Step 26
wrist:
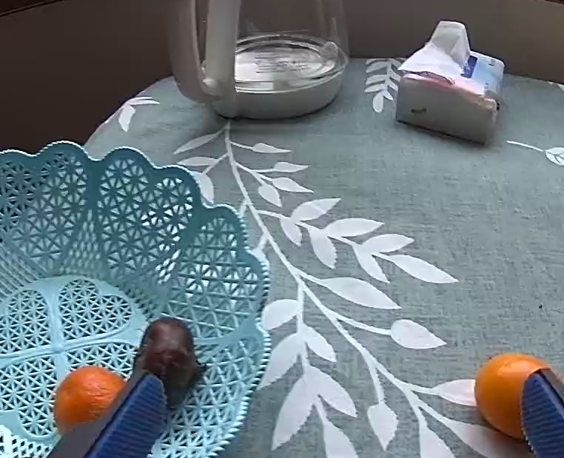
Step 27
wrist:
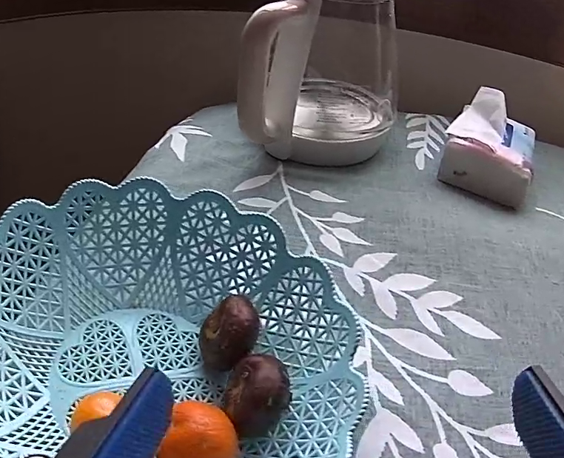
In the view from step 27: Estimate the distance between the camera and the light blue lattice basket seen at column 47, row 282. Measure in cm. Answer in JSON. {"value_cm": 24.3}
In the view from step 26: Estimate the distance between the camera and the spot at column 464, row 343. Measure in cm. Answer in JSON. {"value_cm": 22.4}
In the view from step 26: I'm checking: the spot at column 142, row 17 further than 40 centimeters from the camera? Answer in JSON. {"value": true}
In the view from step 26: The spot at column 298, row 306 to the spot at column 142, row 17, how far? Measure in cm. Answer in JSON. {"value_cm": 55.4}
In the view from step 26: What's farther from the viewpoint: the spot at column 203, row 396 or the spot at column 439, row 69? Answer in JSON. {"value": "spot at column 439, row 69"}
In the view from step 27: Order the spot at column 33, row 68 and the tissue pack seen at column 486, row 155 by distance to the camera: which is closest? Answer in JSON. {"value": "tissue pack seen at column 486, row 155"}
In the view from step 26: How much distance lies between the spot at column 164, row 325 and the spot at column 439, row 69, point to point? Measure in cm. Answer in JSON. {"value_cm": 33.7}
